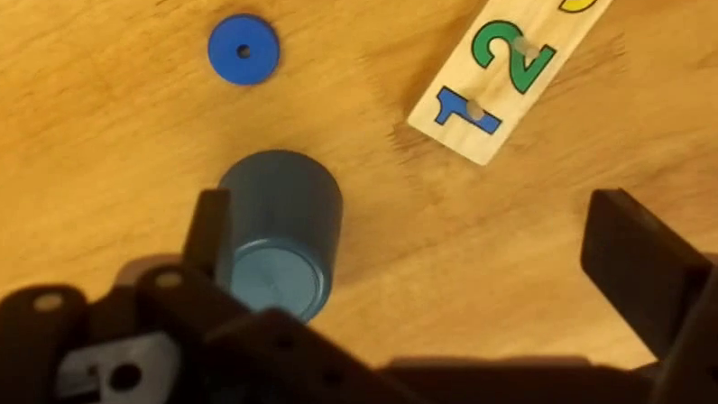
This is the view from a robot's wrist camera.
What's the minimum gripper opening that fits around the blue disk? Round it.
4 centimetres
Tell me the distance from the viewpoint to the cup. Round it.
33 centimetres
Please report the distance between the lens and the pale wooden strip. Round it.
35 centimetres
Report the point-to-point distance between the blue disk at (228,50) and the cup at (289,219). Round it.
10 centimetres
